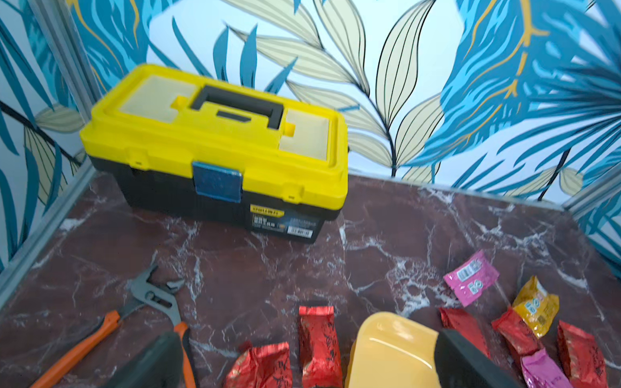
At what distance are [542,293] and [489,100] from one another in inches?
12.64

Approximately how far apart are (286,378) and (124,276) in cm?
23.6

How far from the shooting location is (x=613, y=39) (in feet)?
1.37

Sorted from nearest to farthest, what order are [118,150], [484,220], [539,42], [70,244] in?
[118,150]
[70,244]
[539,42]
[484,220]

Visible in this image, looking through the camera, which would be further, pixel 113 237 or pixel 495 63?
pixel 495 63

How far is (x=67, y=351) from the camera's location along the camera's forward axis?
11.74 inches

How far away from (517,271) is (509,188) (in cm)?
23.1

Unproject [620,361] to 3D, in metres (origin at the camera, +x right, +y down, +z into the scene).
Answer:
(0.492, 0.249, 0.434)

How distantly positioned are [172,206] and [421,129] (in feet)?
1.51

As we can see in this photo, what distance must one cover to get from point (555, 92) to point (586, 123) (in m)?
0.12

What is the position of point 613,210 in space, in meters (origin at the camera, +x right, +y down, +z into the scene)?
(0.655, 0.034, 0.587)

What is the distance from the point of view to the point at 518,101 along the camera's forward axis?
1.620 feet

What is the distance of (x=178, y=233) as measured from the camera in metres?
0.38

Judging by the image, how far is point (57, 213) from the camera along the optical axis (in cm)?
40.0

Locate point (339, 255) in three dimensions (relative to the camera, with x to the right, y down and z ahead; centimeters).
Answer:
(4.6, 9.0, 42.7)

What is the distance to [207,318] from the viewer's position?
0.33 metres

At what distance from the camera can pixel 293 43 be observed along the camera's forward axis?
0.41 metres

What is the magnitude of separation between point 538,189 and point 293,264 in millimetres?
643

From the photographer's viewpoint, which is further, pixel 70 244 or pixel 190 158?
pixel 70 244

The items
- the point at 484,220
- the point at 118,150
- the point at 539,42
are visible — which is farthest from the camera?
the point at 484,220

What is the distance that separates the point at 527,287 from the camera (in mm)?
463

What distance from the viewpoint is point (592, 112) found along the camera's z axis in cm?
51.6

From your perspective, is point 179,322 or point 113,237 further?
point 113,237
